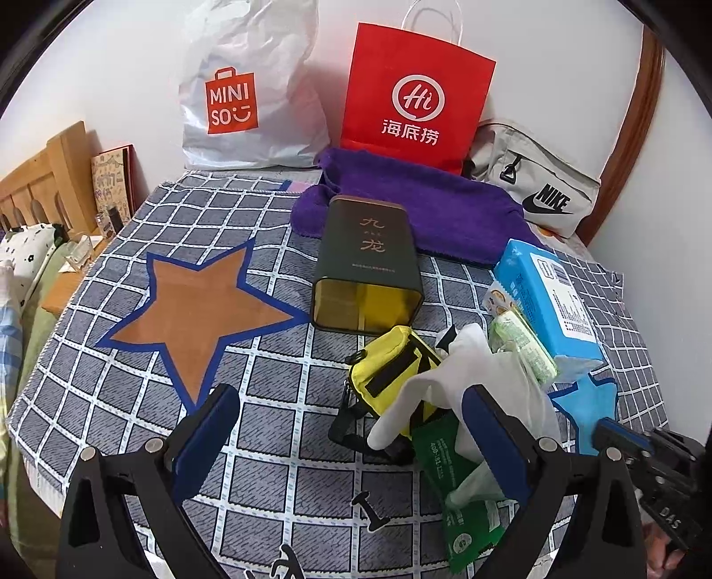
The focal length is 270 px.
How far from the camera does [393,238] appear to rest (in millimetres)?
219

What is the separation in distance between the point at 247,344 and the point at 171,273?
12.1 cm

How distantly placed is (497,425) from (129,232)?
1.341 feet

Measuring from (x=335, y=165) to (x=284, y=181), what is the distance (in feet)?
0.269

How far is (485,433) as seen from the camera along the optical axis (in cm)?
8.6

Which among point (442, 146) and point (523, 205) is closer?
point (442, 146)

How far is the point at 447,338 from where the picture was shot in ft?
0.707

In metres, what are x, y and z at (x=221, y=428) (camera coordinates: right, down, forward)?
(-0.049, 0.045, 0.088)

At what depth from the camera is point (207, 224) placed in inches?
11.46

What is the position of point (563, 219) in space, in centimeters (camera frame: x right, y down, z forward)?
(45.7, -19.4, 43.6)

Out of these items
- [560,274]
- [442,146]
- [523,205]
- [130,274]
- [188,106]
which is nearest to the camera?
[130,274]

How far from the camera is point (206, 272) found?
0.242 m

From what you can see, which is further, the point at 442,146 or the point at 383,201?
the point at 442,146

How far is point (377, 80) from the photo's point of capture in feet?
1.033

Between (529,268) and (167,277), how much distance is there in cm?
37.6

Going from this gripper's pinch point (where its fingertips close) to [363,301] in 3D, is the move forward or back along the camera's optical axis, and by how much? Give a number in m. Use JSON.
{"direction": "forward", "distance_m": 0.068}

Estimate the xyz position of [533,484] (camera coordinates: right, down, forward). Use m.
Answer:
(0.052, 0.050, 0.053)

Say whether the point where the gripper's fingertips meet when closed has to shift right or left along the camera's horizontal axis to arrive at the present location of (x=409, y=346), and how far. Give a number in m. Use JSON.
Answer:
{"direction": "right", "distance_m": 0.044}

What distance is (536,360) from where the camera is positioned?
0.174m

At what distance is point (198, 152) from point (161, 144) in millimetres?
269

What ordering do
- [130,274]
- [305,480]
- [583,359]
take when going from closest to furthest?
[305,480], [583,359], [130,274]

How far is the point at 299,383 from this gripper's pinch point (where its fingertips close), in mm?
76

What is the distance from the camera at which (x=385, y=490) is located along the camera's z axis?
154 millimetres

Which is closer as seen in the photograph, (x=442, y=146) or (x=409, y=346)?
(x=409, y=346)

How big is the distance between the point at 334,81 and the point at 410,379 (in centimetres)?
54.4

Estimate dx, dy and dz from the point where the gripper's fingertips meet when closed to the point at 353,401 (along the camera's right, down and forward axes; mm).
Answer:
(1, 31, 57)

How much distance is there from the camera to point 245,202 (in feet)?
1.079
